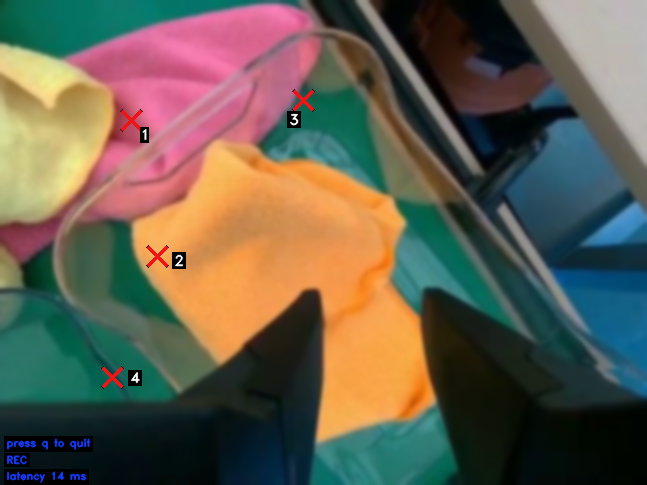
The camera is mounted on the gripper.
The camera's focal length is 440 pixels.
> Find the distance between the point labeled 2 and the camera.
21 cm.
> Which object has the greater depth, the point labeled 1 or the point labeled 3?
The point labeled 3.
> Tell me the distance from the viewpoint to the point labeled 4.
28 cm.
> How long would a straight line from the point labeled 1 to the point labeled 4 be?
16 cm.
